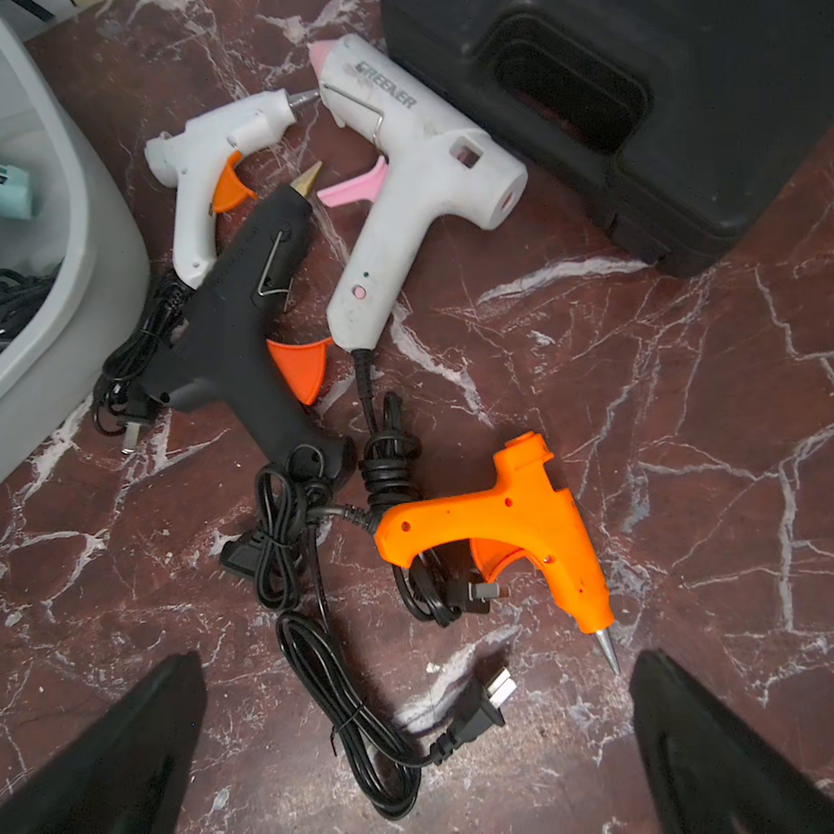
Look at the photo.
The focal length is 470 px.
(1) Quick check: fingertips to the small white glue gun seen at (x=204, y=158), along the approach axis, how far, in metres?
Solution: 0.281 metres or so.
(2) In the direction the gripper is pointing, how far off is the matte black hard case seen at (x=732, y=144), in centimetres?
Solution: About 18.9 centimetres.
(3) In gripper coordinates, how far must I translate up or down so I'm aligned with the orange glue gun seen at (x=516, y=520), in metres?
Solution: For the arm to point straight at the orange glue gun seen at (x=516, y=520), its up/down shift in the gripper frame is 0.071 metres down.
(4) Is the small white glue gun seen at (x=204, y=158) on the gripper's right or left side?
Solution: My answer: left.
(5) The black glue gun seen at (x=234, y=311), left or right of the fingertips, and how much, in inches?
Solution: Roughly 4.3 inches to the left.
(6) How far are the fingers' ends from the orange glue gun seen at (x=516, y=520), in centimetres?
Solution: 16.3 centimetres from the fingertips.
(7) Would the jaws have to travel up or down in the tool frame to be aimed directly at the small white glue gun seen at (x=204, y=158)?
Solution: For pointing at the small white glue gun seen at (x=204, y=158), the required vertical shift in the end effector's frame is up.
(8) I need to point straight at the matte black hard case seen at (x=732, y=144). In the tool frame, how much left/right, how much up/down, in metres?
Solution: To line the gripper up with the matte black hard case seen at (x=732, y=144) in its own frame, it should move 0.148 metres to the right and 0.094 metres up.
